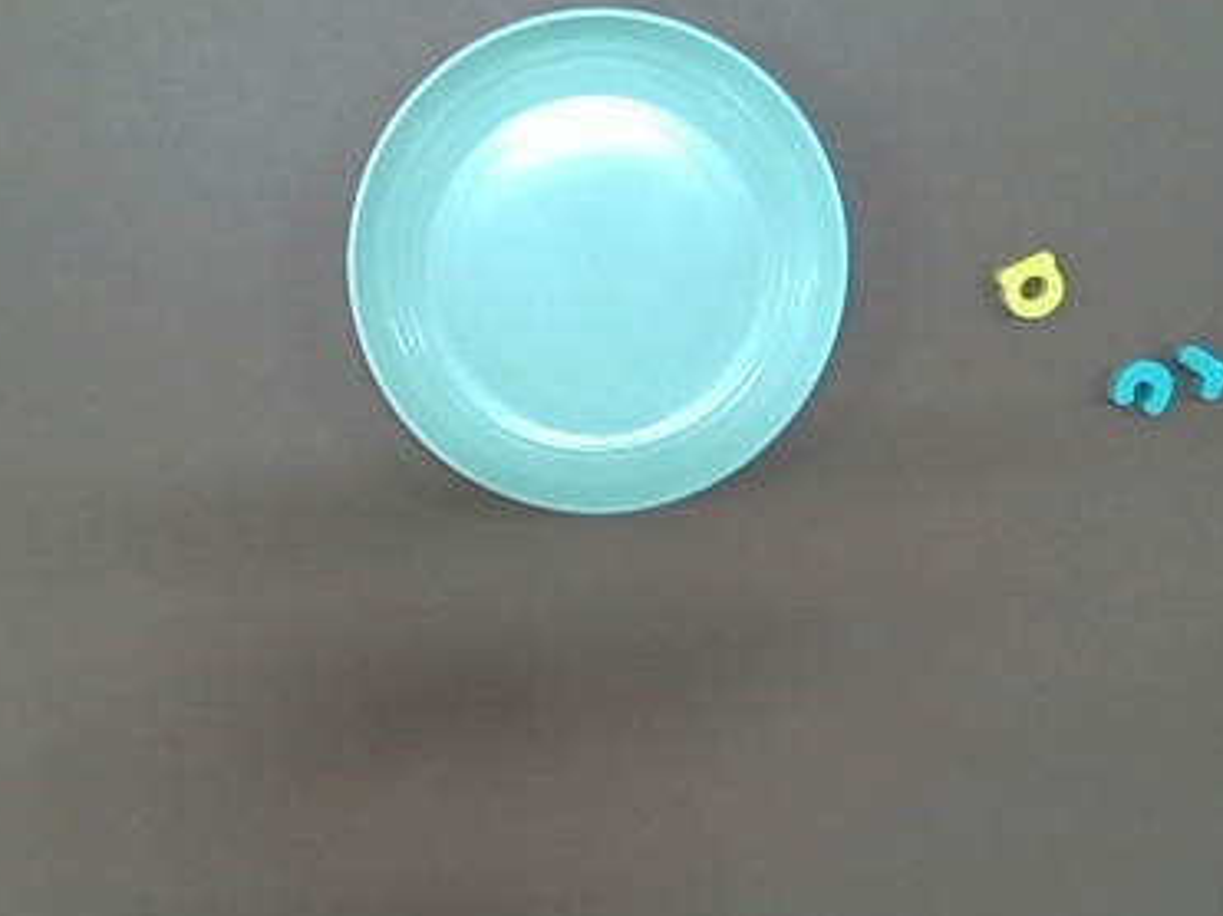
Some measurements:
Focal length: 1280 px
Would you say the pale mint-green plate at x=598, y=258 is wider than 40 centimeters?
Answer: nope
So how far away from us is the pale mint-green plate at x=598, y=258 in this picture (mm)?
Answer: 523 millimeters
